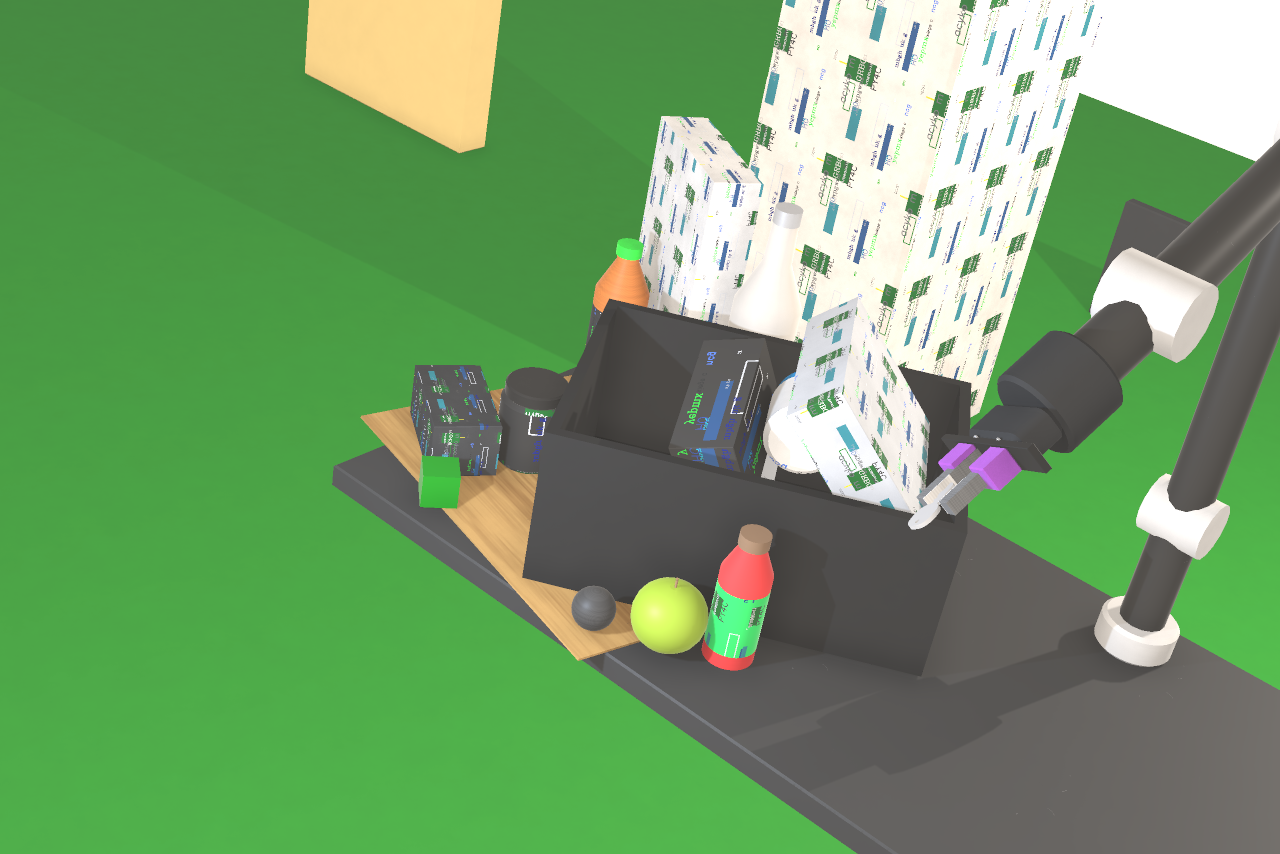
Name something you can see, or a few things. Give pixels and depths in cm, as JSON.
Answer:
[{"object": "bottle", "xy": [740, 601], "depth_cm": 152.2}, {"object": "ball", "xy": [593, 608], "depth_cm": 155.0}]

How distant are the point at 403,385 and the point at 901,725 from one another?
219.5 cm

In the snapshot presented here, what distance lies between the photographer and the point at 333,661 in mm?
2766

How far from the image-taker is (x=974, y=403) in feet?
12.556

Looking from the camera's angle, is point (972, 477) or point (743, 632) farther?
point (743, 632)

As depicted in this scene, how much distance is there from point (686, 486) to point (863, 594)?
198mm

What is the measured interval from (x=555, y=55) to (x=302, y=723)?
3.402 meters

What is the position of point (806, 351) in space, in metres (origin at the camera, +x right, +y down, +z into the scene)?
(0.164, -0.074, 1.629)

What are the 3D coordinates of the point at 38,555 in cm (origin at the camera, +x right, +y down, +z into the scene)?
(-104.6, 22.3, 287.7)

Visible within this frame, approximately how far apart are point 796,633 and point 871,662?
0.255 ft

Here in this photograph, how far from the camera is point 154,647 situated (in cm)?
272.4

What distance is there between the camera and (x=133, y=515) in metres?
3.018

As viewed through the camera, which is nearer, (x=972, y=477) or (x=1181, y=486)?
(x=972, y=477)

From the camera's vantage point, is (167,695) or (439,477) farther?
(167,695)

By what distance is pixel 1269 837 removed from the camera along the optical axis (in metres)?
1.485

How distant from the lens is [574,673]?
284.1 centimetres

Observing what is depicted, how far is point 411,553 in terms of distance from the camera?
10.030 ft

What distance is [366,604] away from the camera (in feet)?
9.543
